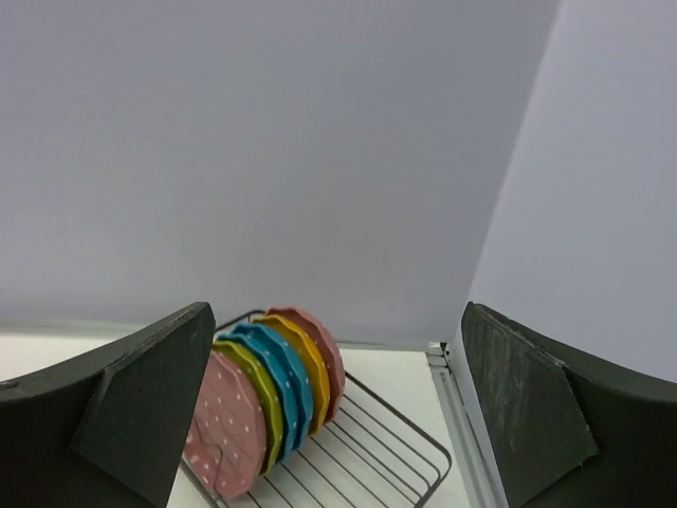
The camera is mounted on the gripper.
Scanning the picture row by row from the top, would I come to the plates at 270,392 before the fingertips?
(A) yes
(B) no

(B) no

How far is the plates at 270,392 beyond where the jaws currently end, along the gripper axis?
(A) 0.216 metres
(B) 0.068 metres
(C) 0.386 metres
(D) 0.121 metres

(D) 0.121 metres

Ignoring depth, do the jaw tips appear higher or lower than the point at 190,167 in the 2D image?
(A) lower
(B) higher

(A) lower

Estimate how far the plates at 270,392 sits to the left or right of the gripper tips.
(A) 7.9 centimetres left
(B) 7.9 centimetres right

(A) 7.9 centimetres left

